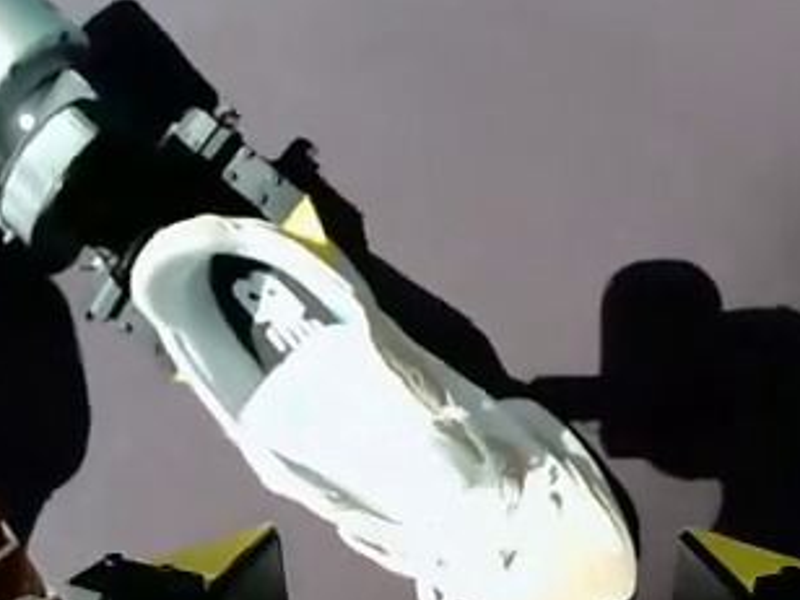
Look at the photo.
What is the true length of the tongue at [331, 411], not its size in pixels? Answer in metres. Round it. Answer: Around 0.08 metres, longest side.
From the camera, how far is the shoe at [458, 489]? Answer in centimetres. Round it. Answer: It's roughly 21 centimetres from the lens.
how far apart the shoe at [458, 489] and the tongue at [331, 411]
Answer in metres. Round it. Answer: About 0.06 metres.
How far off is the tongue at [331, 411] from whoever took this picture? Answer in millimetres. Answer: About 198 millimetres from the camera.
